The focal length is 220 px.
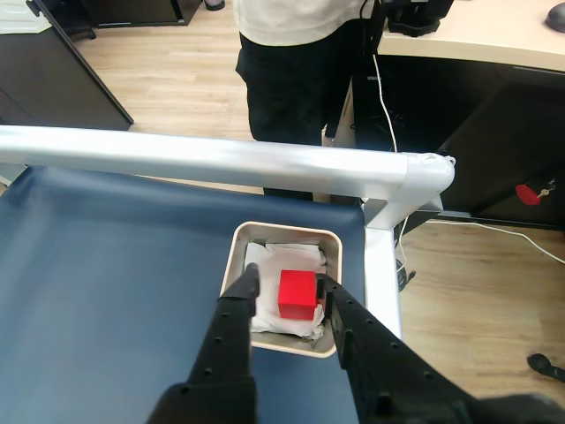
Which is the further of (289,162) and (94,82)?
(94,82)

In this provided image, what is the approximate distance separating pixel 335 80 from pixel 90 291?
0.64 meters

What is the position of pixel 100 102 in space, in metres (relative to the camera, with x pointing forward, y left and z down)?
(1.138, 0.930, -0.576)

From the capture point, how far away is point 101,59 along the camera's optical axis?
170.6cm

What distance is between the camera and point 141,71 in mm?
1614

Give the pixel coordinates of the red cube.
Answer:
(297,291)

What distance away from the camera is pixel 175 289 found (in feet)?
0.71

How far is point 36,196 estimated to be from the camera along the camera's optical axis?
269 millimetres

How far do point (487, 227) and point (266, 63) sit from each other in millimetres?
1173

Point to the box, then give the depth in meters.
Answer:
(237, 243), 0.153 meters

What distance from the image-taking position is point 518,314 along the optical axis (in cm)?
84.1

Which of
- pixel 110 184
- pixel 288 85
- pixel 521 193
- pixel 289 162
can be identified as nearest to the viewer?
pixel 289 162

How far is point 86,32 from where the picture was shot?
73.62 inches

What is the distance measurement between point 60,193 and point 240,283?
0.987 ft

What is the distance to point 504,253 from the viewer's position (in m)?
0.93

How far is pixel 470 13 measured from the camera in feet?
1.34

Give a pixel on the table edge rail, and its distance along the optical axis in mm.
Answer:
(222,159), 165 mm

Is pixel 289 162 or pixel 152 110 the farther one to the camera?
pixel 152 110

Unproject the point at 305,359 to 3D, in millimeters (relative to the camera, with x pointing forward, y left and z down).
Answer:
(189, -25, 128)

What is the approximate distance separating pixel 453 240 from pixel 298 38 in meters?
1.03
